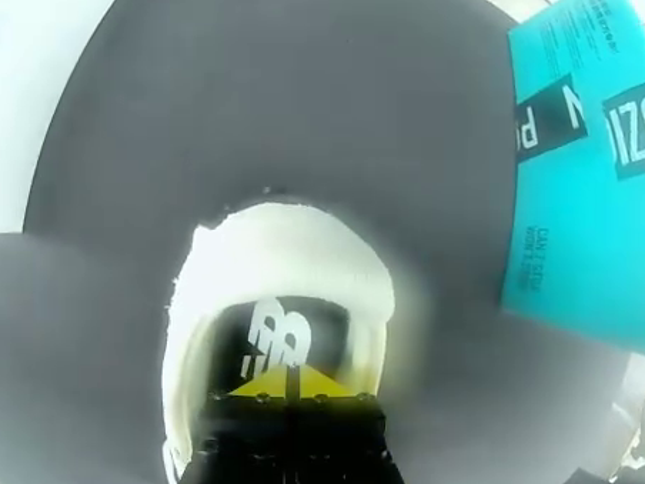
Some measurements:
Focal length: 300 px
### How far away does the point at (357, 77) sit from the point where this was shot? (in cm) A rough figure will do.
18 cm from the camera.

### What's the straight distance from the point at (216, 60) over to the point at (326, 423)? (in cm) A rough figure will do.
Around 20 cm, point to point.

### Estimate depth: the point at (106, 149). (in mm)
Looks like 142 mm.

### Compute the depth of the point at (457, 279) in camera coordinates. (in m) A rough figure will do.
It's 0.20 m away.

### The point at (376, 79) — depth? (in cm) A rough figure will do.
The depth is 18 cm.

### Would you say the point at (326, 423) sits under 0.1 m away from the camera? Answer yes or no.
yes

